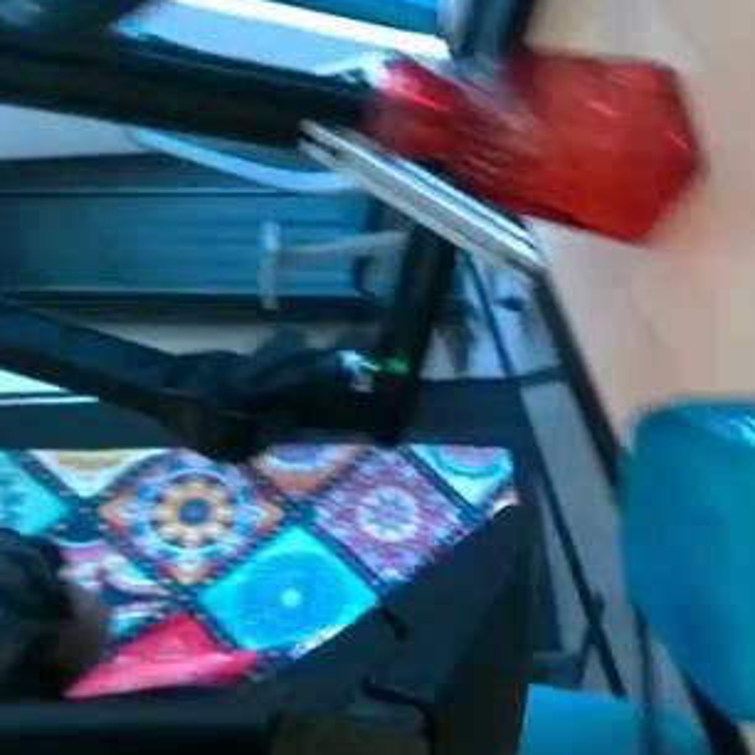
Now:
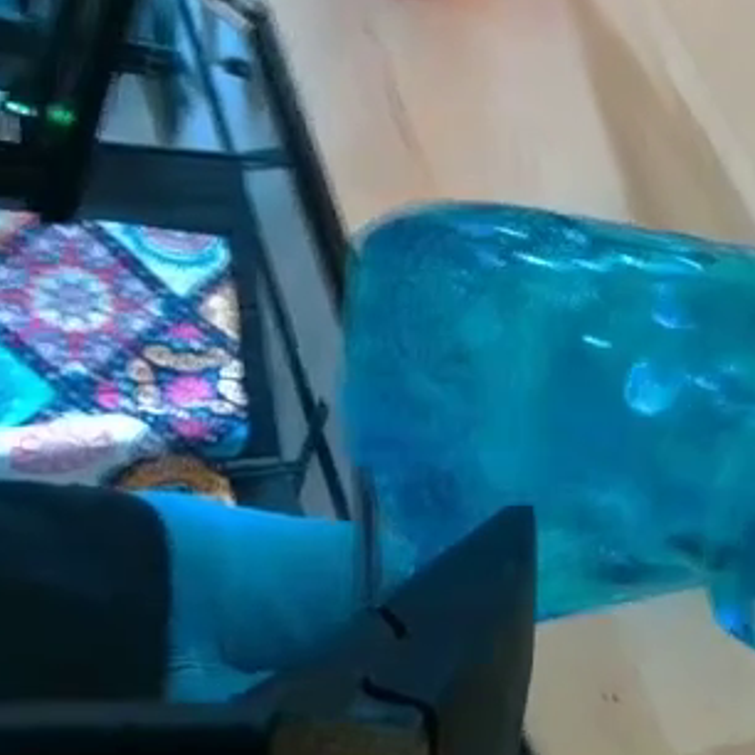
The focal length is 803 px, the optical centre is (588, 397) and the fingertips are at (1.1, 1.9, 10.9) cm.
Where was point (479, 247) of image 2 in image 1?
[719, 432]
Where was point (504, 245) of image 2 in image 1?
[737, 430]
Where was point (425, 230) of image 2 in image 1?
[678, 421]
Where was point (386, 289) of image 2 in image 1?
[648, 470]
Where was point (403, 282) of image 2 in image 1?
[660, 463]
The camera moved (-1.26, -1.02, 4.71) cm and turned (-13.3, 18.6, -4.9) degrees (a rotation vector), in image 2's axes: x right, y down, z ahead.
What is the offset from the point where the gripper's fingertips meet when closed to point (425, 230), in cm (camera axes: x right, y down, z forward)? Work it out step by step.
Match in image 1: (678, 421)
Lens distortion: small
With the camera's turn undone = (678, 421) rotated by (13.3, -18.6, 4.9) degrees = (418, 226)
Parallax in x = 418 - 425 = -7 px, too small to triangulate
Estimated depth ≈ 15.4 cm
Right of the camera = (x - centre x) · depth / focal length = (425 - 588) · 15.4 / 803 = -3.1 cm
Down from the camera = (y - centre y) · depth / focal length = (230 - 397) · 15.4 / 803 = -3.2 cm
From the fingertips = (right, down, depth) - fingertips = (-3.1, -3.2, 15.4) - (1.1, 1.9, 10.9) = (-4.2, -5.1, 4.5) cm
Is that point where the fingertips would close? no
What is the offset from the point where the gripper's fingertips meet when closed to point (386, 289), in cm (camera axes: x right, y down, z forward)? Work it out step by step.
Match in image 1: (648, 470)
Lens distortion: small
With the camera's turn undone = (648, 470) rotated by (13.3, -18.6, 4.9) degrees = (383, 274)
Parallax in y = 274 - 289 = -15 px
Pixels from centre = 274 - 397 = -123 px
Depth = (focal length · move down - pixels from centre · move ahead) / parallax = (803 · (-1.02) - (-123) · 4.71) / (-15) = (-819.06 - (-579.33)) / (-15) = -239.73 / (-15) = 16.0 cm
Right of the camera = (x - centre x) · depth / focal length = (386 - 588) · 16.0 / 803 = -4.0 cm
Down from the camera = (y - centre y) · depth / focal length = (289 - 397) · 16.0 / 803 = -2.2 cm
From the fingertips = (right, down, depth) - fingertips = (-4.0, -2.2, 16.0) - (1.1, 1.9, 10.9) = (-5.1, -4.1, 5.1) cm
Is that point where the fingertips would close? no
